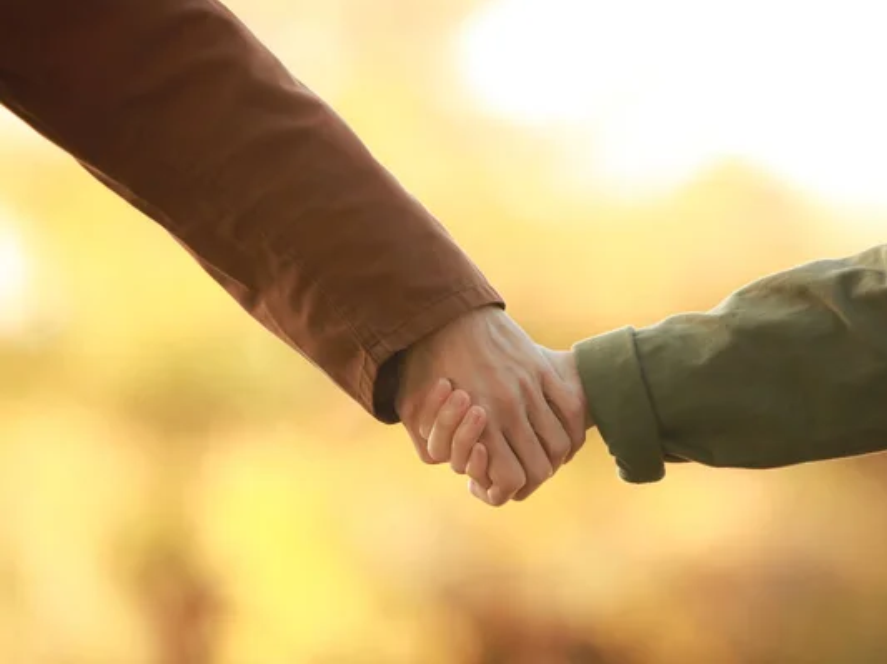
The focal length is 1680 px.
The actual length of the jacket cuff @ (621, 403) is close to 10 cm.
